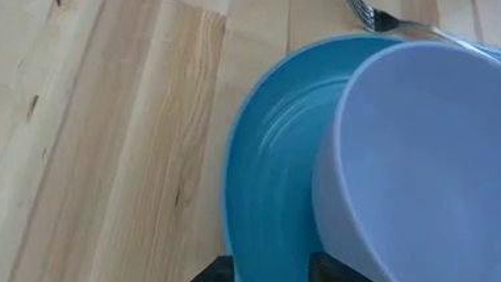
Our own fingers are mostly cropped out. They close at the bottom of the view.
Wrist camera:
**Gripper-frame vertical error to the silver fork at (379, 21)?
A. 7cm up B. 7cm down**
A

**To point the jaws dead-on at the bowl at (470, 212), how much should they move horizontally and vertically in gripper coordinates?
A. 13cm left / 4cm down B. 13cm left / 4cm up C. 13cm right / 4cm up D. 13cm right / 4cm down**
D

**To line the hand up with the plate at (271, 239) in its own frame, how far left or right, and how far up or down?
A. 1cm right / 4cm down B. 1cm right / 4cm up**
A

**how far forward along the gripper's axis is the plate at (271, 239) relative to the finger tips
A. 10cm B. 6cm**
A

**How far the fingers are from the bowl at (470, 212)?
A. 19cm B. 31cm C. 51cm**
A

